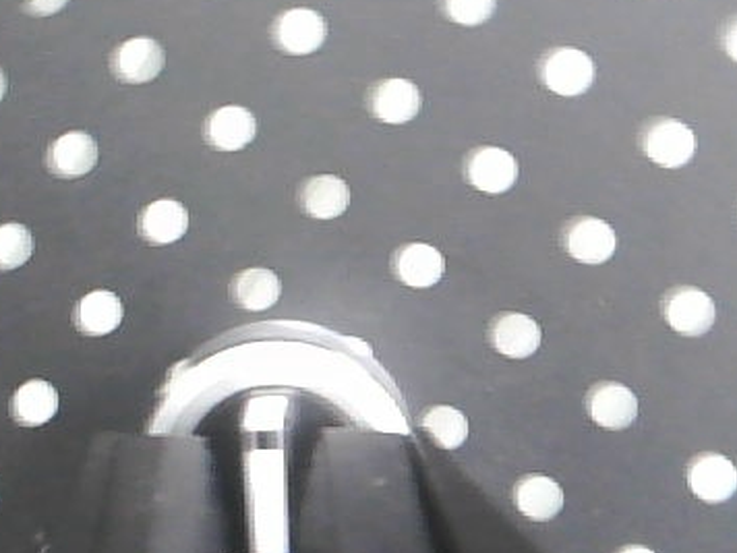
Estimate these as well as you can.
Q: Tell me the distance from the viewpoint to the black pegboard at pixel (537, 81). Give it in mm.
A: 156 mm
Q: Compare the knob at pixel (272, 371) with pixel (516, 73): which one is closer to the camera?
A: The knob at pixel (272, 371)
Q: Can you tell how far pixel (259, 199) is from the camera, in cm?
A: 15.5 cm
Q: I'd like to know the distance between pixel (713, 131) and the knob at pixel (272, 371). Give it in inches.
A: 3.0 in
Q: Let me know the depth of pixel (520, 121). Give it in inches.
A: 6.1 in
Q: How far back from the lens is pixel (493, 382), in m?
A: 0.159 m
